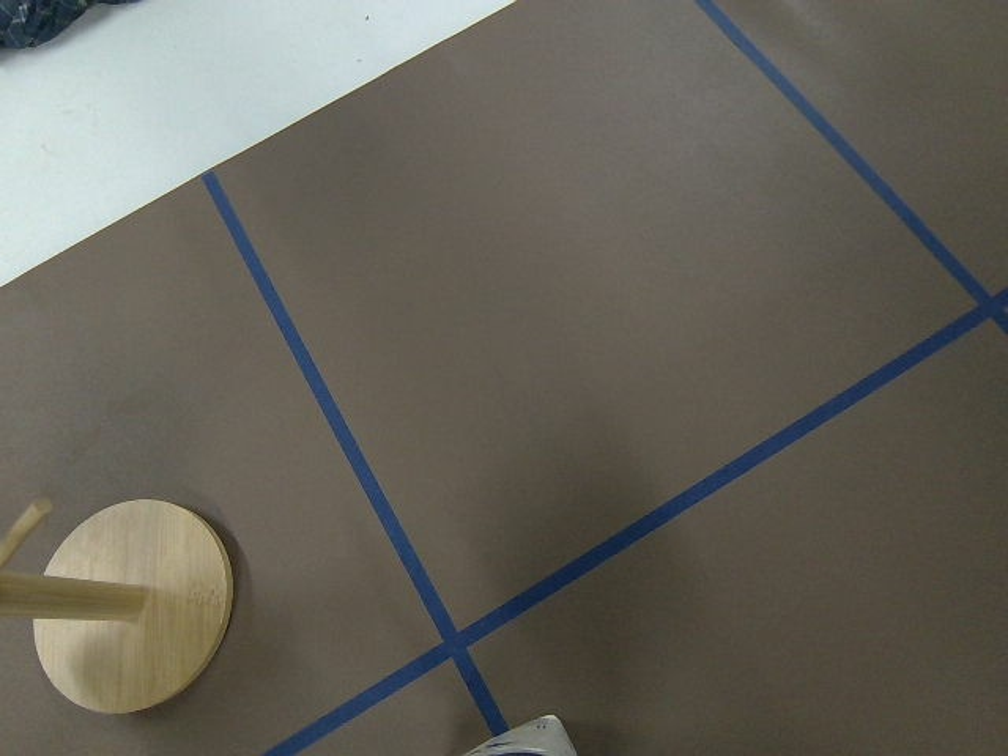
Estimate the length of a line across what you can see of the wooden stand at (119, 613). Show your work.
Actual span ≈ 13.0 cm
Opposite edges: (42, 661), (223, 550)
Span in the image = sqrt((223 - 42)^2 + (661 - 550)^2) = 212 px
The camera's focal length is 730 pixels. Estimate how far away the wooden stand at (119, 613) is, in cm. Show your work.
Depth = focal length * actual span / span in the image = 730 * 13.0 / 212 = 44.8 cm
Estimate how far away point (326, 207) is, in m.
0.545
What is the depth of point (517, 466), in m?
0.467
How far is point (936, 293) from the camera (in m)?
0.470
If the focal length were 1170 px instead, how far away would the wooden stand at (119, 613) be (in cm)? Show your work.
Depth = focal length * actual span / span in the image = 1170 * 13.0 / 212 = 71.7 cm
